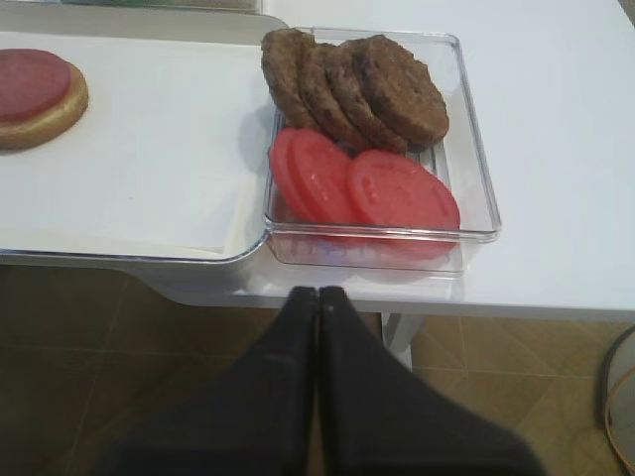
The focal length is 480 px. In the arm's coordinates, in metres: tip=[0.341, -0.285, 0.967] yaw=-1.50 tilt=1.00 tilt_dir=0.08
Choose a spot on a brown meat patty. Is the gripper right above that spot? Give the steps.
Brown meat patty: pixel (314, 86)
Going straight down, the gripper lands at: (324, 446)
Offset right in the picture ≈ -0.004 m
Offset up in the picture ≈ 0.206 m
Picture right, in the arm's axes = (cos(yaw), sin(yaw)) = (cos(-1.50), sin(-1.50)) = (0.071, -0.997)
Picture up, in the arm's axes = (-sin(yaw), cos(yaw)) = (0.997, 0.071)
Move = offset right × picture right + offset up × picture up = -0.004 × (0.071, -0.997) + 0.206 × (0.997, 0.071) = (0.205, 0.019) m
Goal = tip + move = (0.341, -0.285) + (0.205, 0.019) = (0.546, -0.266) m
Distance to move = √(0.205² + 0.019²) = 0.206 m
Lined up (within 0.02 m)? 0.206 ≥ 0.02, so no
